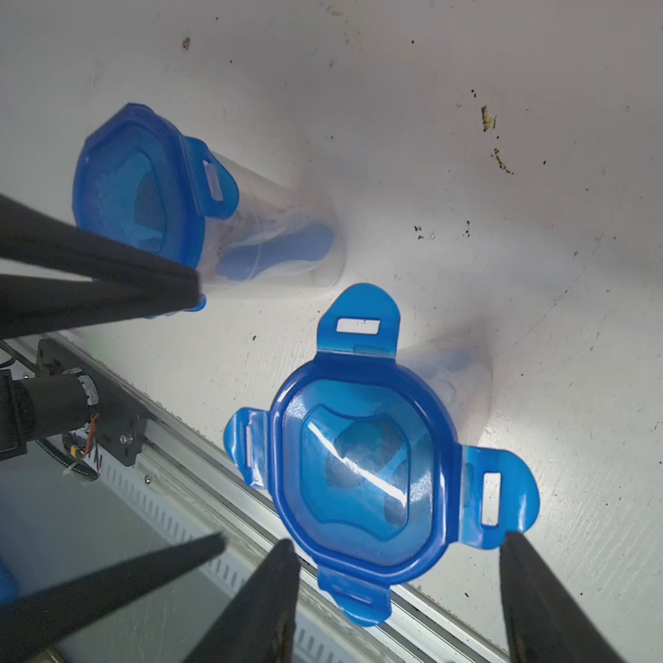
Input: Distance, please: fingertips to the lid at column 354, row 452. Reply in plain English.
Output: That's about 1.9 inches.
